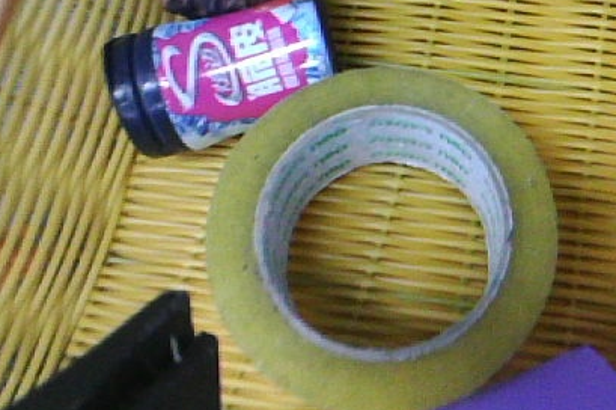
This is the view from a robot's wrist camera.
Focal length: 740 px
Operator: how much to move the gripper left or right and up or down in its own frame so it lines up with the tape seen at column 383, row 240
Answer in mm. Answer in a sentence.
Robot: Shift 18 mm to the left and 66 mm down.
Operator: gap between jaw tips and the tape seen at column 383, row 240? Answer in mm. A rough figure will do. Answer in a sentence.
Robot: The tape seen at column 383, row 240 is 168 mm away.
